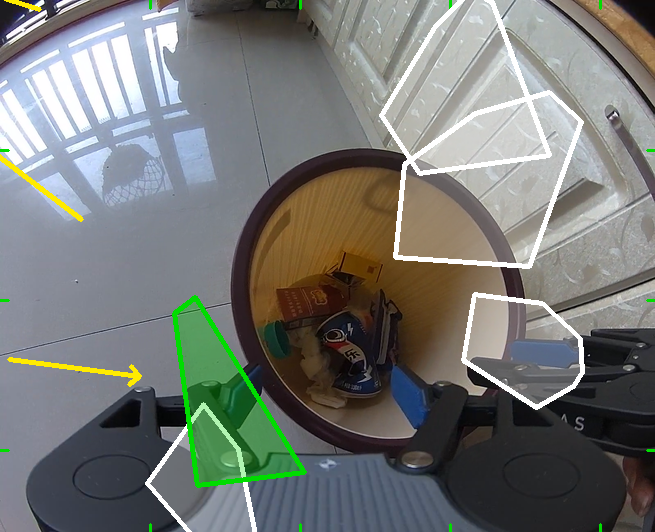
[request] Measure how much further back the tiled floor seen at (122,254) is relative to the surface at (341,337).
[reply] 3.1 in
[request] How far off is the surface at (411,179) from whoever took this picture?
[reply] 10.3 in
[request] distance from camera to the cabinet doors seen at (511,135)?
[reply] 9.5 in
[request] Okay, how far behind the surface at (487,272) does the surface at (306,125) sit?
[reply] 11.6 in
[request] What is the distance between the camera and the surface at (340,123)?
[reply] 23.0 in
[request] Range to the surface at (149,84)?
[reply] 20.5 in
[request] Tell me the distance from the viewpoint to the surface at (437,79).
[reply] 12.2 in
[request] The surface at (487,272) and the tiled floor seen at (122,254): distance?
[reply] 20.5 in
